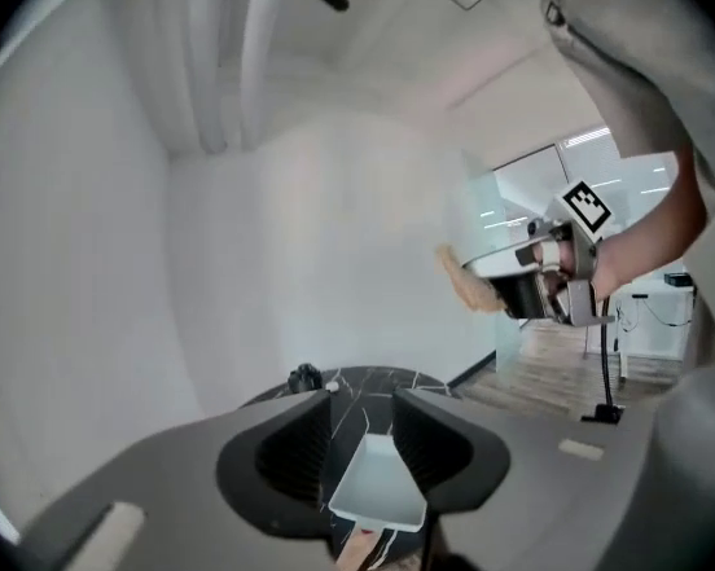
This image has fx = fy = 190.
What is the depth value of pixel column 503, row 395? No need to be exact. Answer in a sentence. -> The depth is 1.3 m.
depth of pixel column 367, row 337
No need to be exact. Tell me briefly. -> Somewhere near 1.2 m.
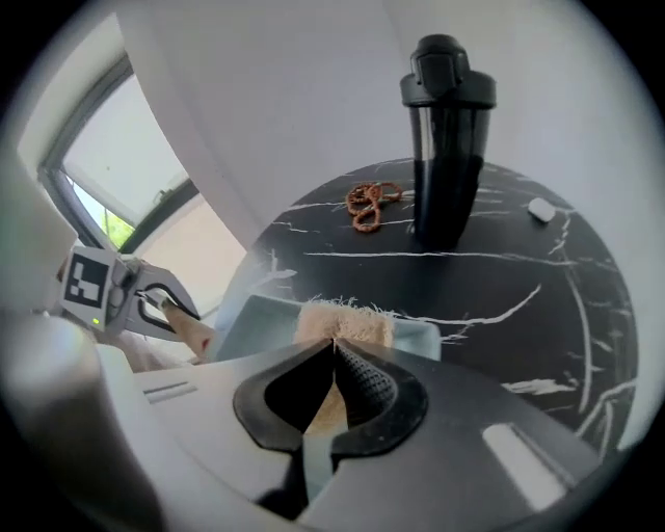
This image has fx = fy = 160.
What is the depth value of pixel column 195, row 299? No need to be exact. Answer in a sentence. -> The depth is 1.0 m.
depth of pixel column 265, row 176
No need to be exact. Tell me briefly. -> Somewhere near 0.5 m.
